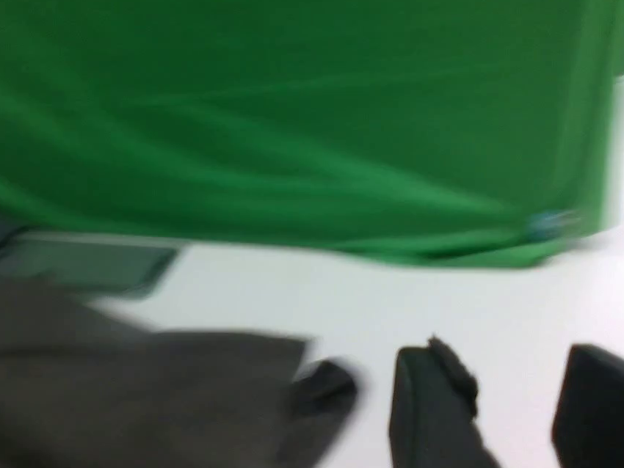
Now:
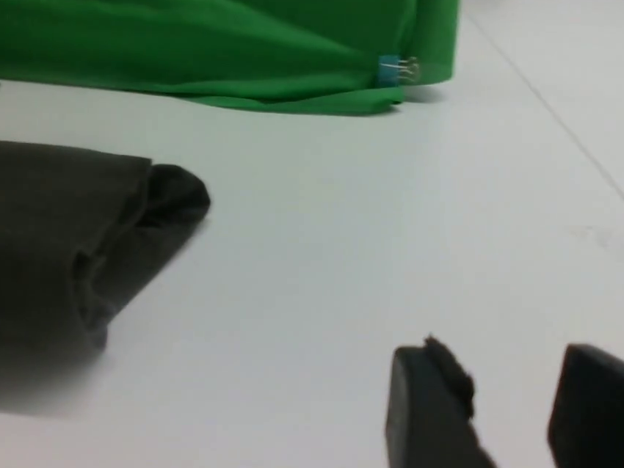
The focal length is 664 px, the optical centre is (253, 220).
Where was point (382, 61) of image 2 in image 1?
[534, 218]
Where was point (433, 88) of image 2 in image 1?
[593, 237]
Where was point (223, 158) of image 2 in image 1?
[385, 328]
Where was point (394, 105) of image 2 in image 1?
[552, 256]
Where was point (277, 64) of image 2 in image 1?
[431, 223]
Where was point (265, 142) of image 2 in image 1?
[424, 307]
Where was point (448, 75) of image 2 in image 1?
[606, 227]
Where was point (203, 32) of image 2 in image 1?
[361, 199]
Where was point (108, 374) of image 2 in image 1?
out of view
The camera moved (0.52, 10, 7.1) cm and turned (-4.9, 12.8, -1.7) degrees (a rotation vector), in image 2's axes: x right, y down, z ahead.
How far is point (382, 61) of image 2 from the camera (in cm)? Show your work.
Same point in image 1: (534, 218)
Lens distortion: small
Without the rotation = (534, 218) rotated by (4.9, -12.8, 1.7) degrees = (373, 169)
Disparity in y = 169 - 61 = 108 px
Pixels from centre = 169 - 220 = -51 px
Depth = (focal length * move down - pixels from centre * move ahead) / disparity = (664 * 10 - (-51) * 7.1) / 108 = (6640 - (-362.1)) / 108 = 7002.1 / 108 = 64.8 cm
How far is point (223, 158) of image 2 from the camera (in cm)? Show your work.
Same point in image 1: (385, 328)
Lens distortion: small
Without the rotation = (385, 328) rotated by (4.9, -12.8, 1.7) degrees = (232, 270)
Disparity in y = 270 - 158 = 112 px
Pixels from centre = 270 - 220 = 50 px
Depth = (focal length * move down - pixels from centre * move ahead) / disparity = (664 * 10 - 50 * 7.1) / 112 = (6640 - 355) / 112 = 6285 / 112 = 56.1 cm
